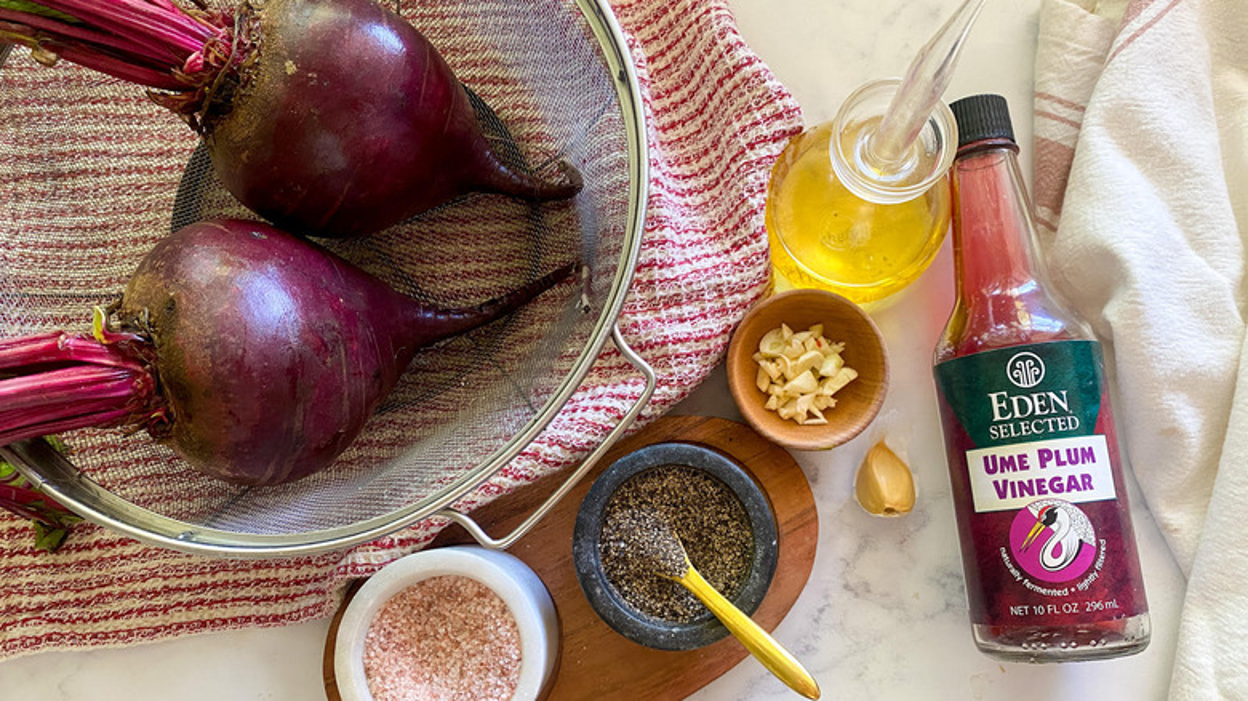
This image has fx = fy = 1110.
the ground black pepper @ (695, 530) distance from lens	40.9 centimetres
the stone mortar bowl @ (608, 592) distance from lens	39.4 centimetres
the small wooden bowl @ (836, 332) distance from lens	42.1 centimetres
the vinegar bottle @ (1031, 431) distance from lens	38.0 centimetres
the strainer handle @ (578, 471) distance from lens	36.6 centimetres
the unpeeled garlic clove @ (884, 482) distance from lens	42.0 centimetres
